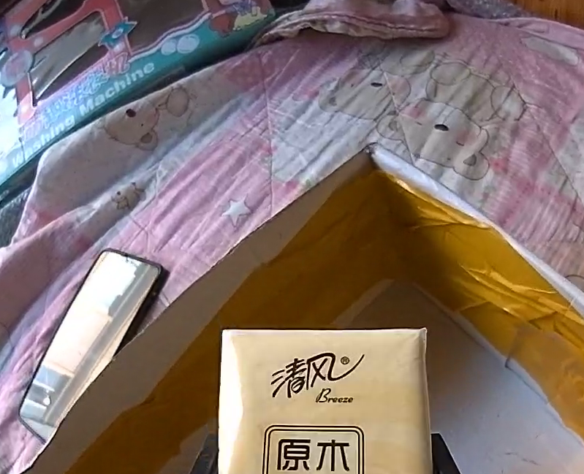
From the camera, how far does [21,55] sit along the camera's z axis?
503 millimetres

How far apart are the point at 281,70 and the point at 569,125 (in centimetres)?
28.4

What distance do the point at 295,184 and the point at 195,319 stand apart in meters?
0.196

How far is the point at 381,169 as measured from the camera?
0.198 m

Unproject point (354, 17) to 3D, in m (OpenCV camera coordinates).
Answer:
(0.058, -0.223, 0.413)

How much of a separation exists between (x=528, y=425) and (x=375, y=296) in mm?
124

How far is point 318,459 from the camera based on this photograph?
0.294 ft

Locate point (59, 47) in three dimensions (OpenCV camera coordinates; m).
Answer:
(-0.295, -0.259, 0.491)

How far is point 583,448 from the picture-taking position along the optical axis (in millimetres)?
194

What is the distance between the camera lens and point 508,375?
231 mm

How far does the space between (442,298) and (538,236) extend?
0.312ft

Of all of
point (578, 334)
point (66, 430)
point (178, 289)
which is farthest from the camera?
point (178, 289)

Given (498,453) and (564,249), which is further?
(564,249)

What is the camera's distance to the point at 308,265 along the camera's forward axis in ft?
0.733

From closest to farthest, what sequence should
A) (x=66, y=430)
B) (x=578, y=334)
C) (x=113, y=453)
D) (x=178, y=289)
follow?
(x=578, y=334), (x=66, y=430), (x=113, y=453), (x=178, y=289)

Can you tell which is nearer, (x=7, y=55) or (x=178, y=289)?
(x=178, y=289)

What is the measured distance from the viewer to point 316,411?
97mm

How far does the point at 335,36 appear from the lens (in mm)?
456

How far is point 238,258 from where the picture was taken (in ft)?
0.632

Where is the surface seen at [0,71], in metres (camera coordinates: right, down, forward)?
(-0.404, -0.255, 0.507)

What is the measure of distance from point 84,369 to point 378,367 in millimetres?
301

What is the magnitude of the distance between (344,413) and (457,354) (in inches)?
6.96

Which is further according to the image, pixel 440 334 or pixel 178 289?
pixel 178 289
